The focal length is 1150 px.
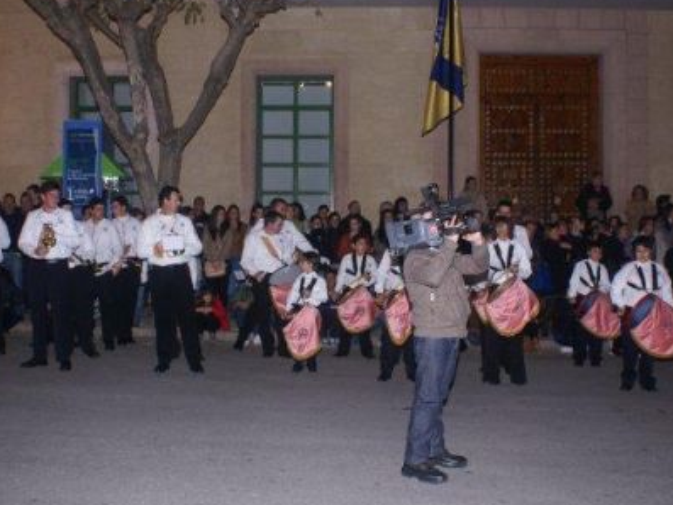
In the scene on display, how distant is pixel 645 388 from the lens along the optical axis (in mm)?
11543

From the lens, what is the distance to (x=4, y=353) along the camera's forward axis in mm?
14028

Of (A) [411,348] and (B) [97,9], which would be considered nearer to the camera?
(A) [411,348]

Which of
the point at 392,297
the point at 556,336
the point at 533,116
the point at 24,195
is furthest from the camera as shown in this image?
the point at 533,116

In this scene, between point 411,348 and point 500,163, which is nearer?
point 411,348

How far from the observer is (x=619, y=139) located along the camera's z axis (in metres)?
20.8

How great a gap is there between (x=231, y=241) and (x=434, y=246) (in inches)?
390

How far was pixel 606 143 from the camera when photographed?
20925mm

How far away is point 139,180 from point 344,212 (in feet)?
15.8

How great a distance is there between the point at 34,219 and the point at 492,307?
5.19 m

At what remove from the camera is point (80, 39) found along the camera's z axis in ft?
55.6

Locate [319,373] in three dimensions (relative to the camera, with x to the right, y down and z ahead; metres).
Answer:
(-0.19, 1.33, 12.65)

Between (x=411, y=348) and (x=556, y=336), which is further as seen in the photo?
(x=556, y=336)

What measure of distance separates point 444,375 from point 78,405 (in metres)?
3.96

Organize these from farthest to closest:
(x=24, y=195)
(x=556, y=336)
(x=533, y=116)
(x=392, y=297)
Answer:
(x=533, y=116), (x=24, y=195), (x=556, y=336), (x=392, y=297)

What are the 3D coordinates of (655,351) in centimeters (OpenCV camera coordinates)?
(309, 96, 1126)

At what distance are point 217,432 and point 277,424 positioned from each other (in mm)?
599

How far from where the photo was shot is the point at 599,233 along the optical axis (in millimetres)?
15651

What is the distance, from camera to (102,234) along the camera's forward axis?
47.8ft

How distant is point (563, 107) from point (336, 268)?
291 inches

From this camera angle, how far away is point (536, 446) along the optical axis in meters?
8.59

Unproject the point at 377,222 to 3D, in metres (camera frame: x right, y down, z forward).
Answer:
(0.74, -0.54, 21.04)

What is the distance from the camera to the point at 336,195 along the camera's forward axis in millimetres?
20860
